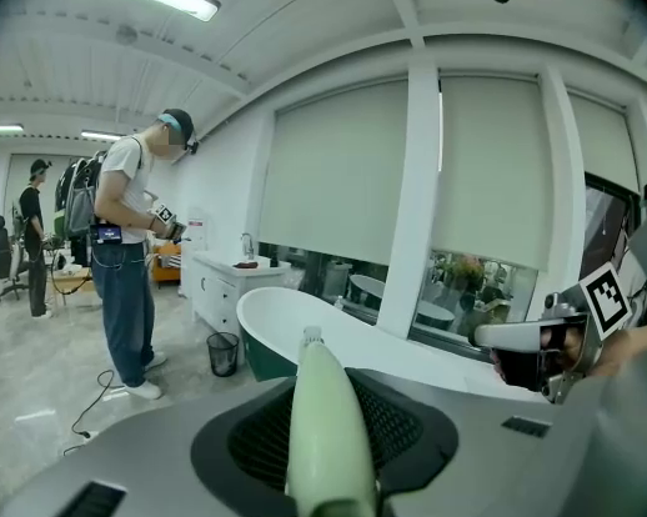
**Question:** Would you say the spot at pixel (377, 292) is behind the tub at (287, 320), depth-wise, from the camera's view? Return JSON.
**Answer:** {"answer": true}

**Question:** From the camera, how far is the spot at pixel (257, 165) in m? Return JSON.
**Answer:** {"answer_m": 2.00}

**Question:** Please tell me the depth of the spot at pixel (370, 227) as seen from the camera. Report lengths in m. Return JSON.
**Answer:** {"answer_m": 1.38}

